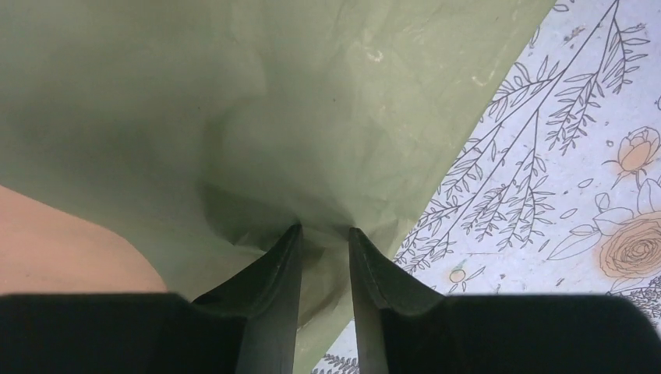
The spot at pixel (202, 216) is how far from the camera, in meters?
0.141 m.

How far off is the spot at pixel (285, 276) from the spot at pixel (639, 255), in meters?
0.178 m.

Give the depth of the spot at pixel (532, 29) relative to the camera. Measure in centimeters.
11.4 cm.

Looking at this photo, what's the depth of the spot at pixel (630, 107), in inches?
5.0 in.

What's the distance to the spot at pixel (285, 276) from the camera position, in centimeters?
9.4 cm.

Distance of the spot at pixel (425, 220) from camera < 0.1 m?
No.

